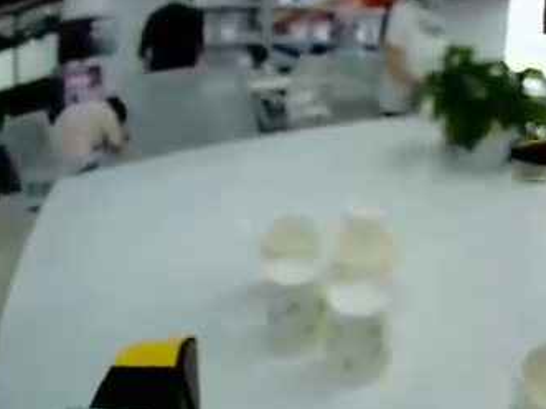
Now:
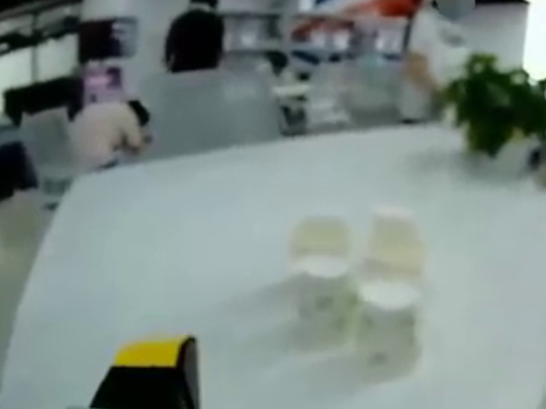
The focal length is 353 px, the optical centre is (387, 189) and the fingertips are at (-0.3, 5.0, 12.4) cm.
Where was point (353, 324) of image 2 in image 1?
[322, 330]
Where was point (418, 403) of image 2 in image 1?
out of view
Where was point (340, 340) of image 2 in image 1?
[311, 346]
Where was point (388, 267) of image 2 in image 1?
[357, 271]
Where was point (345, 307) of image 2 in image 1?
[313, 313]
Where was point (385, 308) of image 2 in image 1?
[351, 315]
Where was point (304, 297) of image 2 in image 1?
[273, 303]
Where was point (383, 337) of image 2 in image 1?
[350, 344]
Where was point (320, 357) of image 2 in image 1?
[294, 362]
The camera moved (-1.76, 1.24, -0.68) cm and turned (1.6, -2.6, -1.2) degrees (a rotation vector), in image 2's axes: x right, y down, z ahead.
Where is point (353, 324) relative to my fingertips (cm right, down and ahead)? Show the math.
Match in image 1: (322, 330)
Lens distortion: too large to triangulate
Estimated depth ≈ 35.0 cm
Right of the camera ≈ -3.6 cm
Down from the camera ≈ 14.1 cm
Offset = (right, down, depth) − fingertips = (-3.6, 14.1, 35.0) − (-0.3, 5.0, 12.4) = (-3.3, 9.1, 22.6) cm
Would closing now pinch that exact spot? no
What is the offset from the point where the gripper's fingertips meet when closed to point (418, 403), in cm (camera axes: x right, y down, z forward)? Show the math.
Match in image 1: out of view, so can't triangulate
Estimated depth ≈ 26.8 cm
Right of the camera ≈ 2.7 cm
Down from the camera ≈ 18.7 cm
Offset = (right, down, depth) − fingertips = (2.7, 18.7, 26.8) − (-0.3, 5.0, 12.4) = (3.0, 13.7, 14.4) cm
Would closing now pinch that exact spot? no
